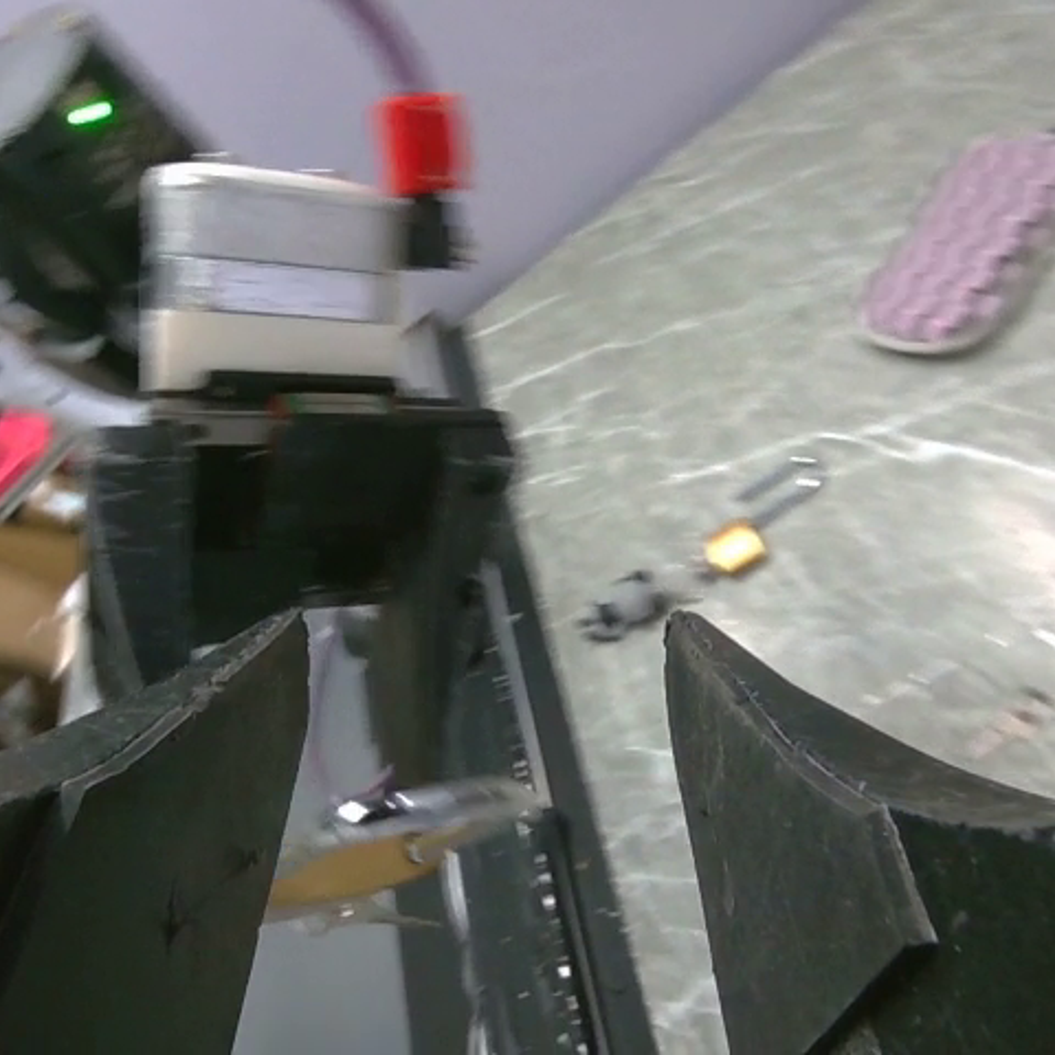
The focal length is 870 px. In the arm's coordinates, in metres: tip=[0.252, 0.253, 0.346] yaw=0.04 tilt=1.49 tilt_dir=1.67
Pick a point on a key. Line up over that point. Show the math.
Key: at (733, 550)
Where the gripper would land: (967, 919)
Offset right in the picture ≈ -0.073 m
Offset up in the picture ≈ 0.209 m
Picture right, in the arm's axes = (cos(yaw), sin(yaw)) = (cos(0.04), sin(0.04)) = (0.999, 0.040)
Picture up, in the arm's axes = (-sin(yaw), cos(yaw)) = (-0.040, 0.999)
Move = offset right × picture right + offset up × picture up = -0.073 × (0.999, 0.040) + 0.209 × (-0.040, 0.999) = (-0.081, 0.206) m
New position = tip + move = (0.252, 0.253) + (-0.081, 0.206) = (0.171, 0.459) m
Length of the move = √((-0.081)² + 0.206²) = 0.221 m
Already lined up (within 0.02 m)? 0.221 ≥ 0.02, so no
